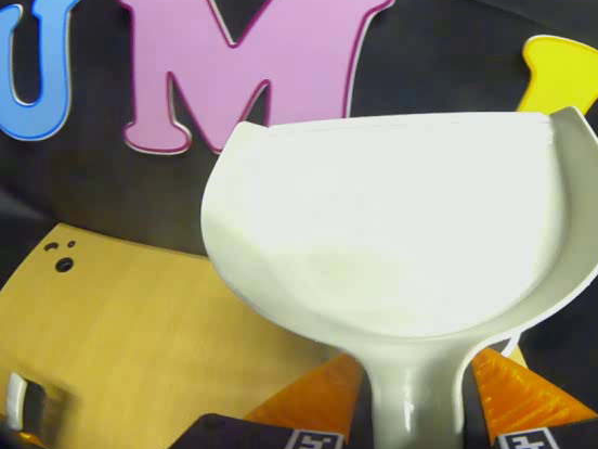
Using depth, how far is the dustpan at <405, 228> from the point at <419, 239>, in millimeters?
10 millimeters
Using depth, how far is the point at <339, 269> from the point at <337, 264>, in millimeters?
4 millimeters
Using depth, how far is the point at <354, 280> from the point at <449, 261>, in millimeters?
48 millimeters
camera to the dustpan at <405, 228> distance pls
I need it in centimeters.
Roughly 17.1 centimeters from the viewpoint.
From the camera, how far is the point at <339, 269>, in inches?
About 6.9 inches.
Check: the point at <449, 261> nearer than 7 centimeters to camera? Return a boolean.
false
